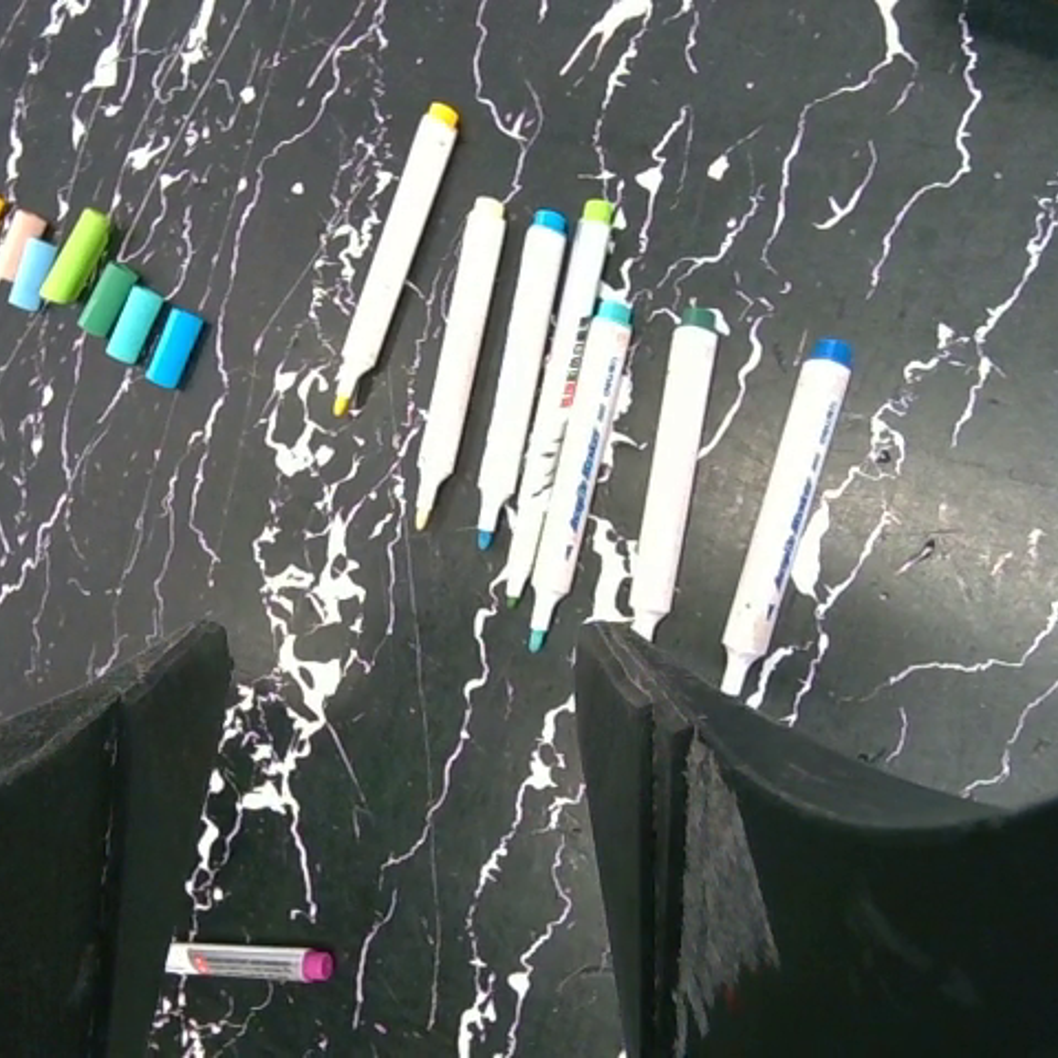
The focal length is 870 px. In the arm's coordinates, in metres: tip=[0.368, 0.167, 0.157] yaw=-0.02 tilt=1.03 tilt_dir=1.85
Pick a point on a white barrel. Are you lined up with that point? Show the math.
White barrel: pixel (481, 243)
Where the gripper would land if it went straight down: (603, 624)
Error right in the image ≈ -0.036 m
Error up in the image ≈ 0.126 m
Image right, in the arm's axes = (cos(yaw), sin(yaw)) = (cos(-0.02), sin(-0.02)) = (1.000, -0.020)
Image up, in the arm's axes = (-sin(yaw), cos(yaw)) = (0.020, 1.000)
Move = error right * image right + error up * image up = -0.036 * (1.000, -0.020) + 0.126 * (0.020, 1.000) = (-0.033, 0.127) m
Target = tip + move = (0.368, 0.167) + (-0.033, 0.127) = (0.335, 0.294) m
Distance to move = sqrt((-0.033)^2 + 0.127^2) = 0.131 m
Lined up (within 0.02 m)? 0.131 >= 0.02, so no
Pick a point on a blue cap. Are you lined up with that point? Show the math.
Blue cap: pixel (834, 351)
Where the gripper would land if it went straight down: (603, 624)
Error right in the image ≈ 0.070 m
Error up in the image ≈ 0.076 m
Image right, in the arm's axes = (cos(yaw), sin(yaw)) = (cos(-0.02), sin(-0.02)) = (1.000, -0.020)
Image up, in the arm's axes = (-sin(yaw), cos(yaw)) = (0.020, 1.000)
Move = error right * image right + error up * image up = 0.070 * (1.000, -0.020) + 0.076 * (0.020, 1.000) = (0.072, 0.075) m
Target = tip + move = (0.368, 0.167) + (0.072, 0.075) = (0.440, 0.242) m
Distance to move = sqrt(0.072^2 + 0.075^2) = 0.104 m
Lined up (within 0.02 m)? 0.104 >= 0.02, so no
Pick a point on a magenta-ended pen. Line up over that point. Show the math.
Magenta-ended pen: pixel (197, 959)
Where the gripper would land if it went straight down: (603, 624)
Error right in the image ≈ -0.155 m
Error up in the image ≈ -0.126 m
Image right, in the arm's axes = (cos(yaw), sin(yaw)) = (cos(-0.02), sin(-0.02)) = (1.000, -0.020)
Image up, in the arm's axes = (-sin(yaw), cos(yaw)) = (0.020, 1.000)
Move = error right * image right + error up * image up = -0.155 * (1.000, -0.020) + (-0.126) * (0.020, 1.000) = (-0.158, -0.123) m
Target = tip + move = (0.368, 0.167) + (-0.158, -0.123) = (0.210, 0.044) m
Distance to move = sqrt((-0.158)^2 + (-0.123)^2) = 0.200 m
Lined up before moving (within 0.02 m)? 0.200 >= 0.02, so no
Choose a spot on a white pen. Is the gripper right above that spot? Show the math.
White pen: pixel (433, 144)
Where the gripper would land if it went straight down: (603, 624)
Error right in the image ≈ -0.052 m
Error up in the image ≈ 0.164 m
Image right, in the arm's axes = (cos(yaw), sin(yaw)) = (cos(-0.02), sin(-0.02)) = (1.000, -0.020)
Image up, in the arm's axes = (-sin(yaw), cos(yaw)) = (0.020, 1.000)
Move = error right * image right + error up * image up = -0.052 * (1.000, -0.020) + 0.164 * (0.020, 1.000) = (-0.049, 0.165) m
Target = tip + move = (0.368, 0.167) + (-0.049, 0.165) = (0.319, 0.332) m
Distance to move = sqrt((-0.049)^2 + 0.165^2) = 0.172 m
Lined up (within 0.02 m)? 0.172 >= 0.02, so no
